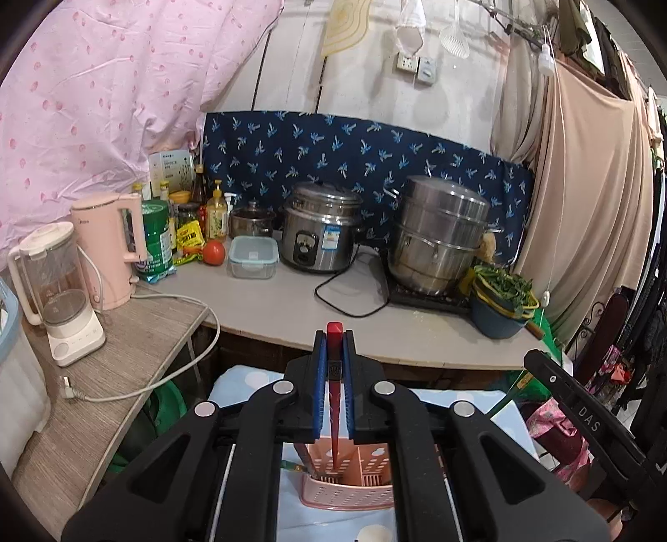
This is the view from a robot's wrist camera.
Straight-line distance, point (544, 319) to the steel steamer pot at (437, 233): 82.4 cm.
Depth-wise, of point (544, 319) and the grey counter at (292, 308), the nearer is the grey counter at (292, 308).
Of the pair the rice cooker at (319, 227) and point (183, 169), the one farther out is point (183, 169).
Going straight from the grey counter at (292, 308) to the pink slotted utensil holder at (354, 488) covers 47.7 cm.
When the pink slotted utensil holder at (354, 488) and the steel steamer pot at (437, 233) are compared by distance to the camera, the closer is the pink slotted utensil holder.
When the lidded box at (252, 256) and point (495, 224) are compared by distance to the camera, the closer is the lidded box at (252, 256).
